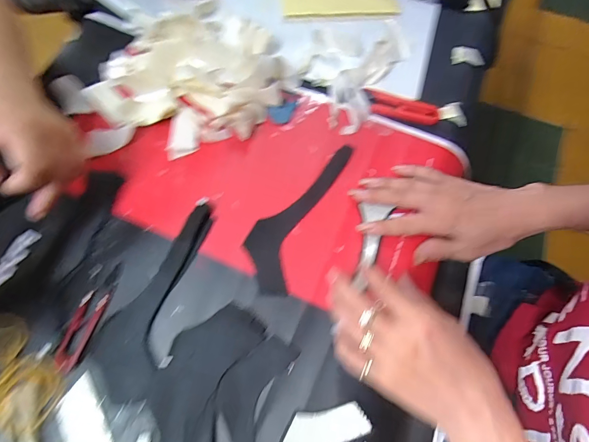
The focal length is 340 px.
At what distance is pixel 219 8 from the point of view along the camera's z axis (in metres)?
0.443

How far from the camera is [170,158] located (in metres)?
0.380

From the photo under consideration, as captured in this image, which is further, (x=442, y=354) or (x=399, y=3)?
(x=399, y=3)

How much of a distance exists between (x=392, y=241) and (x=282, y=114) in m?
0.192

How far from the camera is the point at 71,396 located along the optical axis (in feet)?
0.979

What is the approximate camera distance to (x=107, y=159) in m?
0.381

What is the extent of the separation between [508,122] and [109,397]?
141.3 cm

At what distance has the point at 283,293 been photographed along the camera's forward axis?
331mm

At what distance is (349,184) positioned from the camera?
0.368m

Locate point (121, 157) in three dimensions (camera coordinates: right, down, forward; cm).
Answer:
(-19.6, -7.2, 38.4)

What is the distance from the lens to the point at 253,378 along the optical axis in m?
0.305

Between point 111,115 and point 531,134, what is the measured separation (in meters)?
1.419

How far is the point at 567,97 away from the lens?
1.328 metres

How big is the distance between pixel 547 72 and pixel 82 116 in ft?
5.284

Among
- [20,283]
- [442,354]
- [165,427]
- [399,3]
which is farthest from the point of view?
[399,3]

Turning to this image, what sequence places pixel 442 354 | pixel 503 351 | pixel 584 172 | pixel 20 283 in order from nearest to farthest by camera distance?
1. pixel 442 354
2. pixel 20 283
3. pixel 503 351
4. pixel 584 172

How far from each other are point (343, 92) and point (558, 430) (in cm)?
37.1

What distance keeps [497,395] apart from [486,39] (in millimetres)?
419

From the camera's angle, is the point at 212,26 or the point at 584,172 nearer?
the point at 212,26

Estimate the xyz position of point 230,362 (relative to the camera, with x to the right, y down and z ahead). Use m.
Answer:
(-0.058, 0.129, 0.307)

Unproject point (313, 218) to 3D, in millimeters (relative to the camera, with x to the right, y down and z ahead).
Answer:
(20, -3, 356)

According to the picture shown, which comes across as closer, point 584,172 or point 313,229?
point 313,229

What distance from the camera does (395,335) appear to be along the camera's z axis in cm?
25.0
